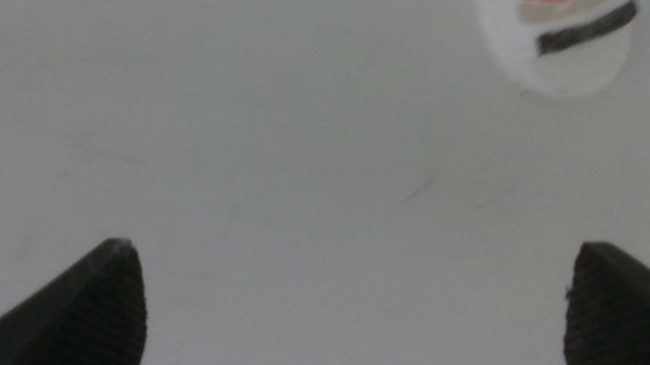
For alignment with the shoe at (574, 34), what lateral step should the arm take? (in cm) 8.9 right
Please estimate how far the shoe at (574, 34) lies ahead of the gripper tips along its pointing axis. (in cm) Leave out the unit. 15.9
From the hand camera, give the shoe at (574, 34)'s vertical offset from the gripper centerline. (in cm) 0.2 up
